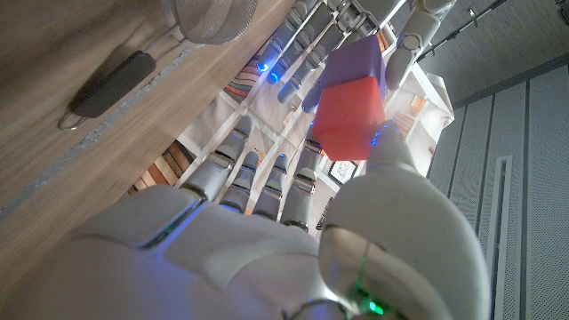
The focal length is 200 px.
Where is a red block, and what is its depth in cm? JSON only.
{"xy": [348, 116], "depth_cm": 12.6}
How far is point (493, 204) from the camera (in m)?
1.302
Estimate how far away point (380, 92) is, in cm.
13.2
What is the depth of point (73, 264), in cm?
4.7
